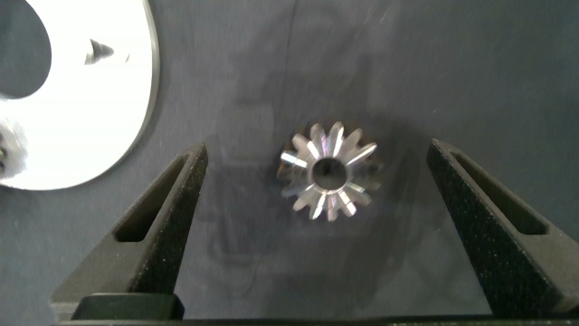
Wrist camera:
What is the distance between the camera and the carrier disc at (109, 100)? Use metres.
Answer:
0.133 meters
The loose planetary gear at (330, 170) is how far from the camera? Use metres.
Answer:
0.123 meters
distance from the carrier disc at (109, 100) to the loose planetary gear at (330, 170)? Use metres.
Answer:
0.105 meters
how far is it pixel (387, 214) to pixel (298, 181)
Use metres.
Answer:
0.058 meters
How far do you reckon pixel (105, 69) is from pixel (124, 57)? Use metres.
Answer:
0.011 meters
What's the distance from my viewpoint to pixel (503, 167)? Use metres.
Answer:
0.140 meters
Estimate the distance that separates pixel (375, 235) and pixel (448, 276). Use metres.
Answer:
0.048 meters
